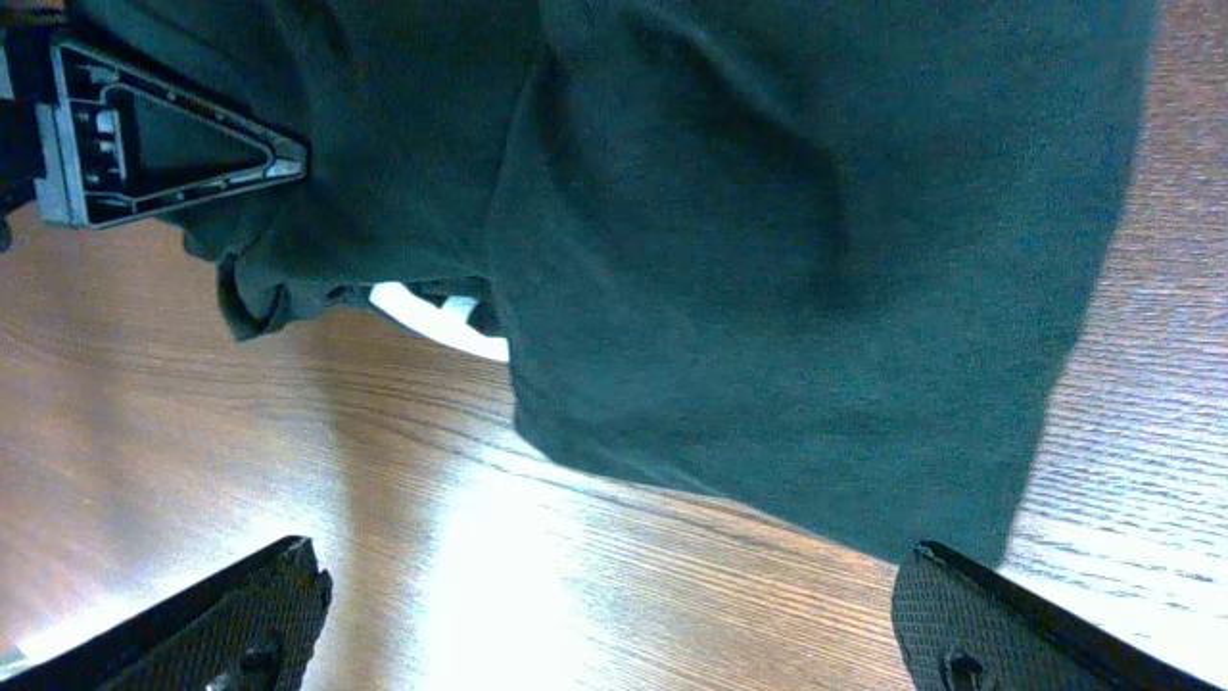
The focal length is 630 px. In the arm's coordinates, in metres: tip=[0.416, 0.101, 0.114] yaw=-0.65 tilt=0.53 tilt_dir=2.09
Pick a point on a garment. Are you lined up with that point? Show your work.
Garment: pixel (770, 198)
Spot straight below the gripper: (785, 385)
Gap right in the picture ~ -0.009 m
Gap up in the picture ~ 0.056 m
Picture right, in the arm's axes = (cos(yaw), sin(yaw)) = (cos(-0.65), sin(-0.65)) = (0.796, -0.605)
Picture up, in the arm's axes = (-sin(yaw), cos(yaw)) = (0.605, 0.796)
Move = gap right * picture right + gap up * picture up = -0.009 * (0.796, -0.605) + 0.056 * (0.605, 0.796) = (0.027, 0.050) m
Goal = tip + move = (0.416, 0.101) + (0.027, 0.050) = (0.443, 0.151) m
Distance to move = sqrt(0.027**2 + 0.050**2) = 0.057 m
Lined up (within 0.02 m)? 0.057 >= 0.02, so no
